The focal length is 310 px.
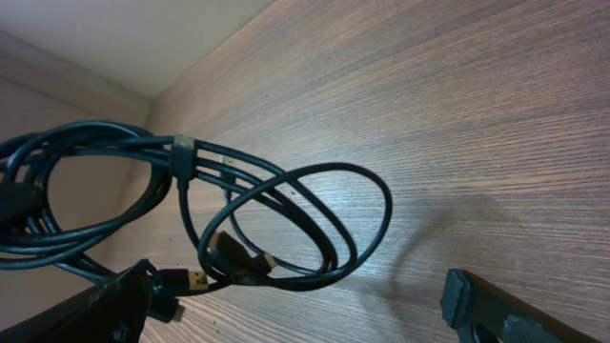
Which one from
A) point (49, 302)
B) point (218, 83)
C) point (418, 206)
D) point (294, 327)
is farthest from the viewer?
point (49, 302)

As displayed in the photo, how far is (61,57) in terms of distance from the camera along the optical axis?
81.9cm

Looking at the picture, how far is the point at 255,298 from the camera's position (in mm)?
355

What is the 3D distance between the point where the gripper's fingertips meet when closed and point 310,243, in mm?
232

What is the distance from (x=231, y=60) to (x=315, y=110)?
32.4cm

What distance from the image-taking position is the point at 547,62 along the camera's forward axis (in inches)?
8.50

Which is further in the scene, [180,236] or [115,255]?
[115,255]

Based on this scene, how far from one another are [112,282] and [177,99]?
788 mm

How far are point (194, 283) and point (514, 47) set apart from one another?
0.286m

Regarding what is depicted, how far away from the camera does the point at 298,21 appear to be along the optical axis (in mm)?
476

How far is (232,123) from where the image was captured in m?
0.531

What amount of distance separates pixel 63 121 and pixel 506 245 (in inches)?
39.57

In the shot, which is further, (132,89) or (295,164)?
(132,89)

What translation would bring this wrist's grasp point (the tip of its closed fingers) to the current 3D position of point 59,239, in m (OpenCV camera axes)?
(-0.123, 0.000, 0.061)

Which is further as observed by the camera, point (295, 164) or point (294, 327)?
point (295, 164)

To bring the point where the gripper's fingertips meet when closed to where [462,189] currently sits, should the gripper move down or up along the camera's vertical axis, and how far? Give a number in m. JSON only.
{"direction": "up", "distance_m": 0.021}

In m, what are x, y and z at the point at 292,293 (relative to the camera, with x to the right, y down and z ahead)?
(-0.010, 0.127, 0.319)

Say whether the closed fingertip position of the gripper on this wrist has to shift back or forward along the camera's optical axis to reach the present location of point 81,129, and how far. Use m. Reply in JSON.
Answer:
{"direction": "forward", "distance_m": 0.082}

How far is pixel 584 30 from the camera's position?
206mm

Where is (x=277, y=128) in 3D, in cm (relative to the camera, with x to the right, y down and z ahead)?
(-3.3, -5.9, 42.8)

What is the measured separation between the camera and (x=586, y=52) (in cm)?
20.2

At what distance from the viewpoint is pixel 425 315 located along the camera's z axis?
0.223 metres

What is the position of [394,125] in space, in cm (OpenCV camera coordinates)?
(8.8, -4.3, 29.3)

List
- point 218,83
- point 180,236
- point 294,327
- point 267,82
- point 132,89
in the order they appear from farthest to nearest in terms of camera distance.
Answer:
point 132,89
point 218,83
point 180,236
point 267,82
point 294,327

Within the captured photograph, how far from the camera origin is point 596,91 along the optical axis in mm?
192

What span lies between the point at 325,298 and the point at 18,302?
2.707 feet

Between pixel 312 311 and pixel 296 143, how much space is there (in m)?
0.194
